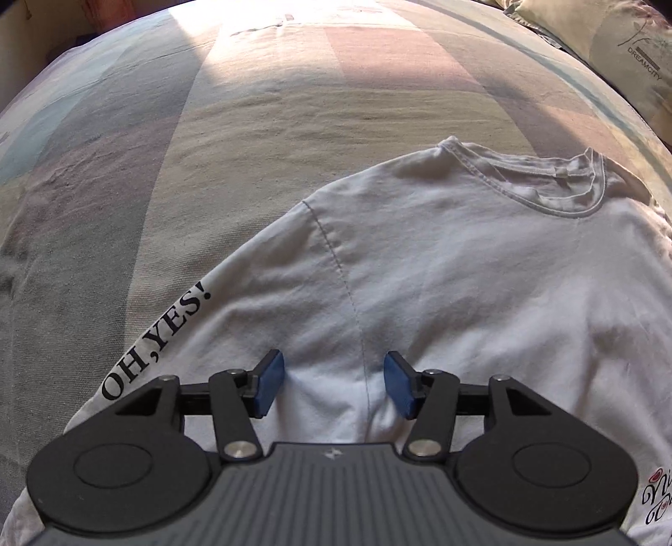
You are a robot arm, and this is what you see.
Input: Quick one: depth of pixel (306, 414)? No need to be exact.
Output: 6 in
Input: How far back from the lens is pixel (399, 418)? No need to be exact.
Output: 6 in
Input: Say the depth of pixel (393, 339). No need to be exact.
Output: 7 in
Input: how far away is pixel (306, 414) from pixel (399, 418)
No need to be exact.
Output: 2 in
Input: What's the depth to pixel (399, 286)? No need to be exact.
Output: 7 in
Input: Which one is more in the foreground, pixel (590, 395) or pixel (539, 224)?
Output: pixel (590, 395)
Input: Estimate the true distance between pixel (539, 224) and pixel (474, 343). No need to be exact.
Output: 5 in
